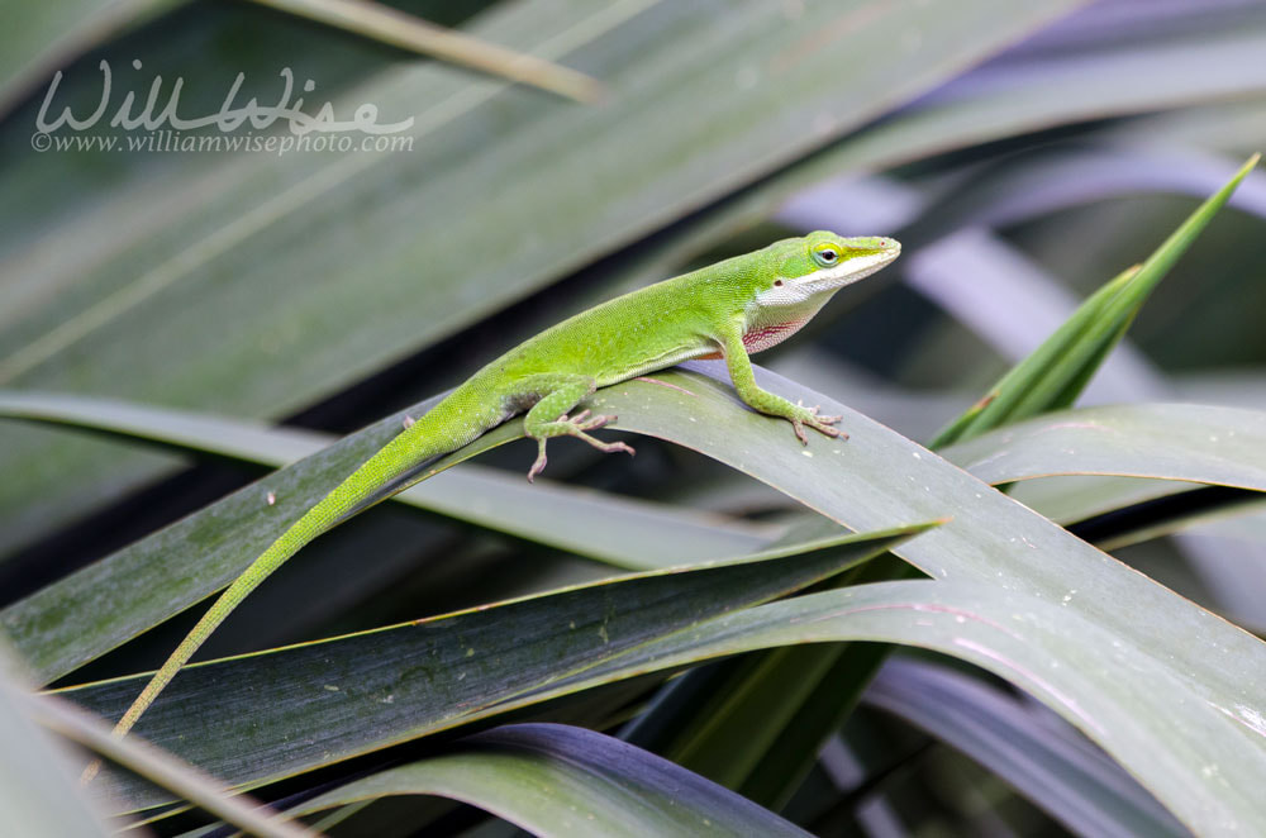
What distance is the green anole lizard from the camera at (metres)?
=> Approximately 0.137 metres.
What distance is the spot at pixel 508,395 from the camera at (metres)?
=> Approximately 0.134 metres.
What distance is the spot at pixel 208,15 from the camera at (metres)?
=> Approximately 0.166 metres.
What distance is the spot at pixel 437,201 from the camera at (metres)?
=> Approximately 0.156 metres.
